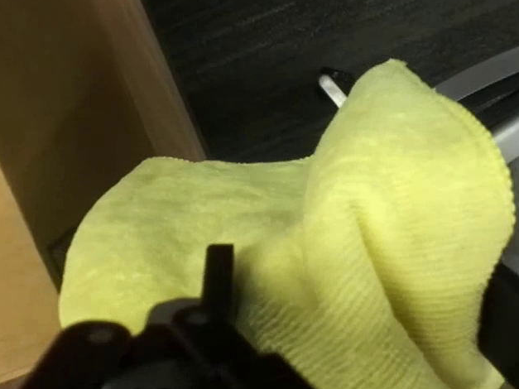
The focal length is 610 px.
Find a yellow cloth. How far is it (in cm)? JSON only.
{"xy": [367, 225], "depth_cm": 14.0}
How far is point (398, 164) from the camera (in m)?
0.140
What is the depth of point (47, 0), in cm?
37.4
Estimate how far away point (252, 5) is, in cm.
117.1
